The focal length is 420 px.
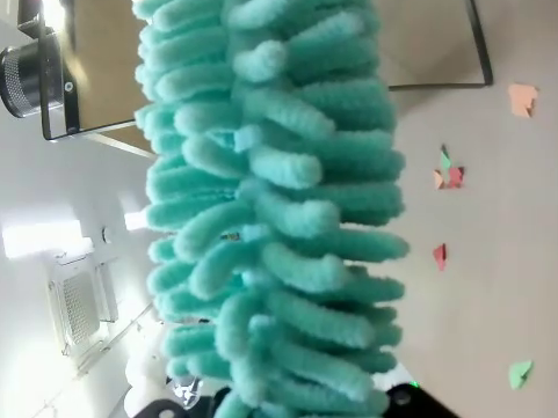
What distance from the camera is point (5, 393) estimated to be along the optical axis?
1.762m

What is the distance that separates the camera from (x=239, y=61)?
10.2 centimetres

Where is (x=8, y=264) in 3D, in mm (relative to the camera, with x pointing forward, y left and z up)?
(2065, 1572, -308)

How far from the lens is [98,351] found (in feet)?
9.740

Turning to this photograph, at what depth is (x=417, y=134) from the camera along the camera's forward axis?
19.23 inches

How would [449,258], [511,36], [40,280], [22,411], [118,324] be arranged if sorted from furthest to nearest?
[118,324] > [40,280] > [22,411] > [449,258] > [511,36]

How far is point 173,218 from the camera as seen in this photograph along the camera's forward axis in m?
0.112

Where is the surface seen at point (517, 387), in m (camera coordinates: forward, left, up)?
(0.292, -0.205, -0.148)

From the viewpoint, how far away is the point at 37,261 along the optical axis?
7.817 feet

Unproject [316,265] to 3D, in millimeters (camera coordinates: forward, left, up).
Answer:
(98, -9, -13)

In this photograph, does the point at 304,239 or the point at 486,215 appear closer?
the point at 304,239

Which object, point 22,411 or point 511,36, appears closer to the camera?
point 511,36

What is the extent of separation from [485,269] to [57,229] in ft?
9.660

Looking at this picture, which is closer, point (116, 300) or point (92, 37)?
point (92, 37)

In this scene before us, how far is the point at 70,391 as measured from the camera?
7.891 feet

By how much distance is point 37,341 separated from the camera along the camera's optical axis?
2.203 meters

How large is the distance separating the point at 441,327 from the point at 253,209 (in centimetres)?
44.6

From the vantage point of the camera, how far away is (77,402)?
8.051ft

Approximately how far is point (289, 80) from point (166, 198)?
0.046m

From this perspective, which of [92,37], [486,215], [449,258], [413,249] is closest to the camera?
[92,37]

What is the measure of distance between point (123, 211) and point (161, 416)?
4.214m

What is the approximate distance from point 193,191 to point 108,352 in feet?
11.599

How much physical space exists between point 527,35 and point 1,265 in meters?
2.515
